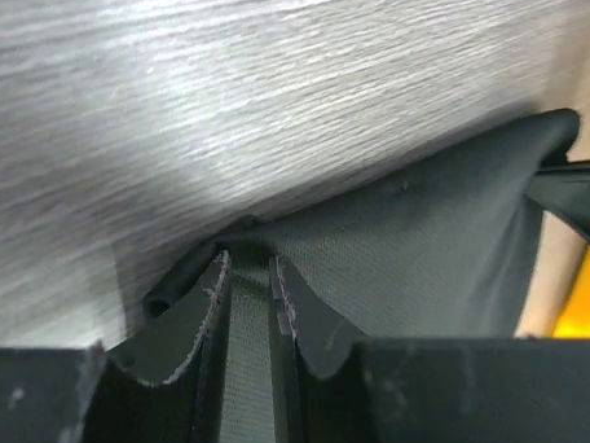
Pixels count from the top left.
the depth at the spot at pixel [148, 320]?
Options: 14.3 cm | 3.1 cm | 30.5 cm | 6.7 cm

14.3 cm

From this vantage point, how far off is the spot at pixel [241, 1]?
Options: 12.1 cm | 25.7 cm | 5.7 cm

12.1 cm

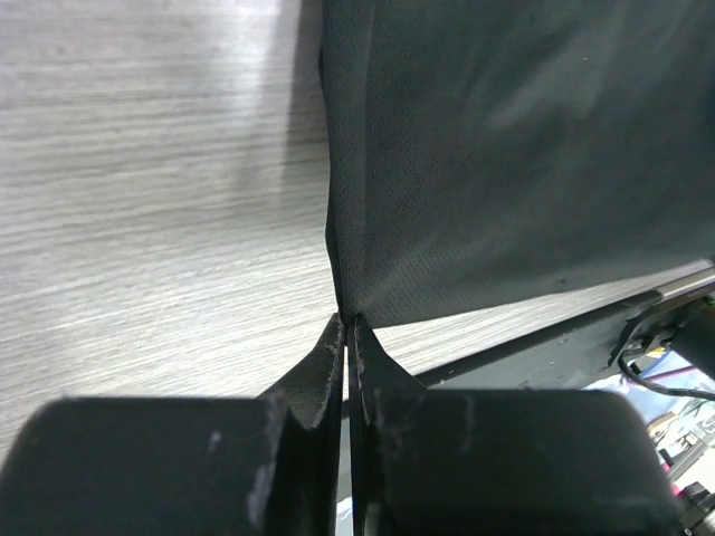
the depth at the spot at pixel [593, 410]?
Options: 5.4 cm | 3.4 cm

3.4 cm

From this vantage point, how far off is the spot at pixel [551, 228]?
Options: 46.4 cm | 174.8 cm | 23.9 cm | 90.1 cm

23.9 cm

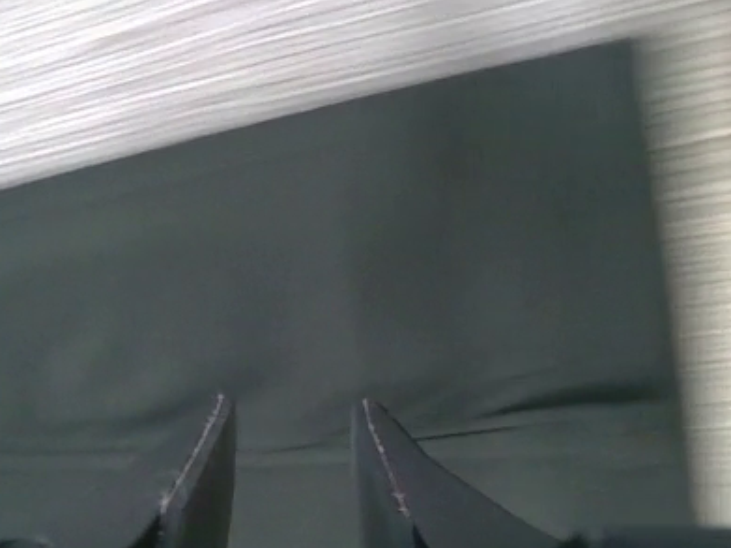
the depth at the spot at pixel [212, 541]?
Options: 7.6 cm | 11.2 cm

11.2 cm

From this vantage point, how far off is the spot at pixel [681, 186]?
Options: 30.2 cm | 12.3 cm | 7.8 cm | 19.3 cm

19.3 cm

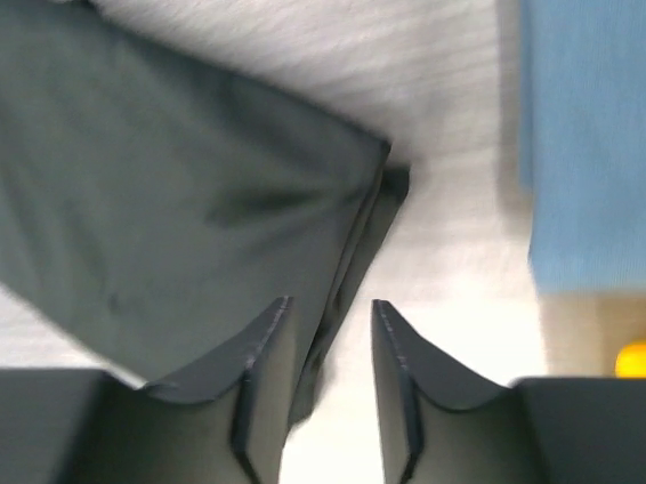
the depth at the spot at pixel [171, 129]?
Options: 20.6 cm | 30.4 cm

20.6 cm

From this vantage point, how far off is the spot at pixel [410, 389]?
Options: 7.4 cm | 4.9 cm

7.4 cm

